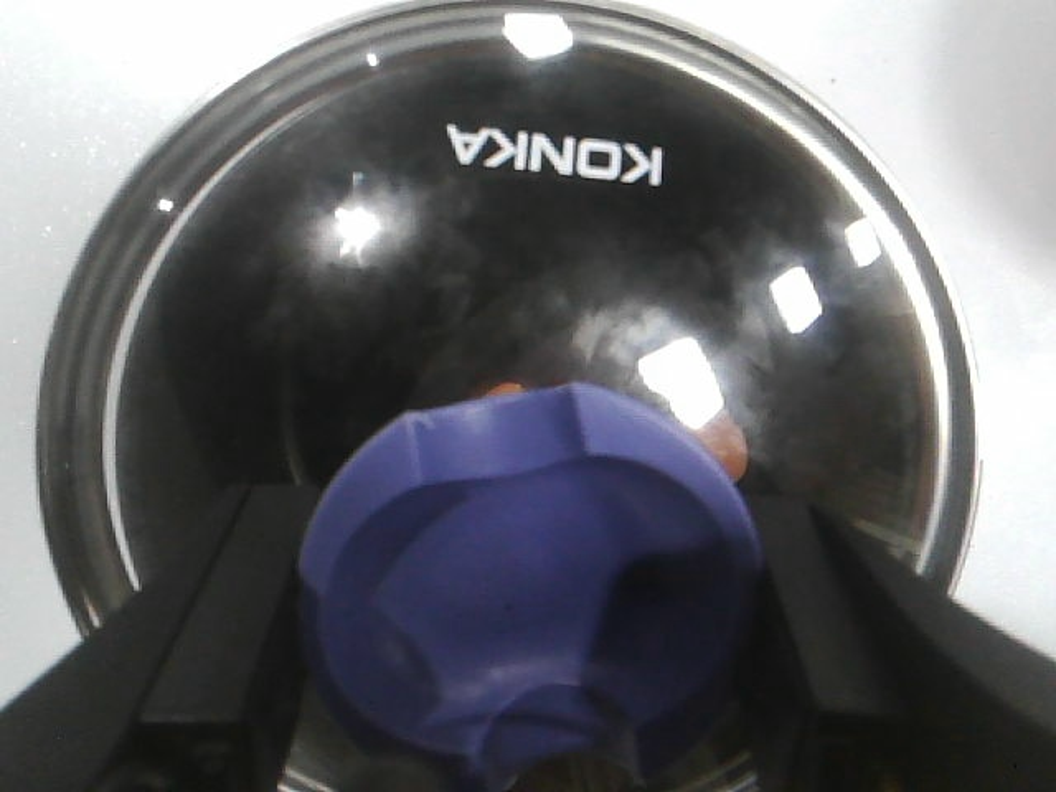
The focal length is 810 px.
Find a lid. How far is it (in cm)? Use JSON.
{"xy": [452, 202], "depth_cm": 15.2}
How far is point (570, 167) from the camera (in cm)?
15.2
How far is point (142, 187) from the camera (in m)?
0.15
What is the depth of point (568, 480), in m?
0.09
